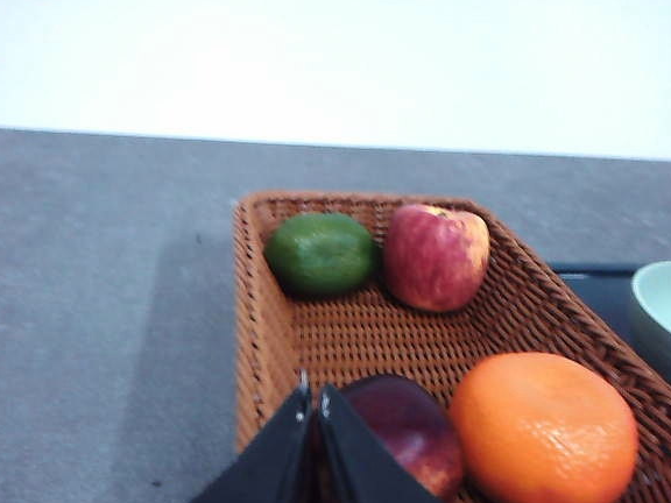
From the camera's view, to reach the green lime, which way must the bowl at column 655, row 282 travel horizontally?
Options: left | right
left

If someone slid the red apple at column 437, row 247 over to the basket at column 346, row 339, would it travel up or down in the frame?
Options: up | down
down

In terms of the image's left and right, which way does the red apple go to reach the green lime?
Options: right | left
left

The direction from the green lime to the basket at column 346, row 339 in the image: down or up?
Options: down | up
down

